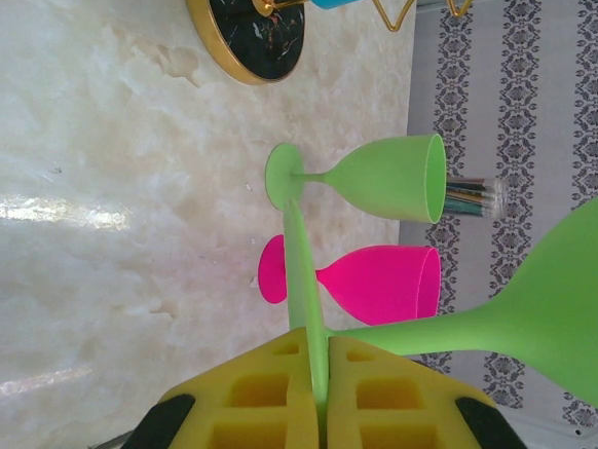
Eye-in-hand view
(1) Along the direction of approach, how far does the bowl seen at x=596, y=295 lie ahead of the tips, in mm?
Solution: 10
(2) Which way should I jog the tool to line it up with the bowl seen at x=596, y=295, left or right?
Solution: right
